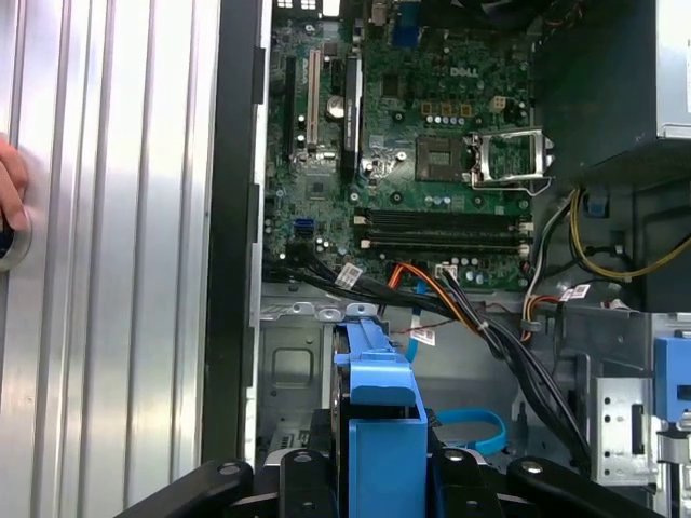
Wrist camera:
Comparing the surface at column 612, row 99 with the surface at column 238, row 56, the object at greater depth is the surface at column 612, row 99.
The segment joining the surface at column 42, row 95 and the surface at column 238, row 56 has a length of 28.4 cm.
The surface at column 227, row 312 sits 22.0 cm from the camera.
From the surface at column 612, row 99 to the surface at column 165, row 260 it is 38.2 cm.
Going straight from the surface at column 227, row 312 to the surface at column 17, row 239 covers 28.4 cm.
The z-distance from the camera to the surface at column 315, row 290 is 38.4 cm.
The picture puts the surface at column 165, row 260 at a depth of 39.4 cm.
The distance from the camera to the surface at column 17, row 239 is 37.9 cm.
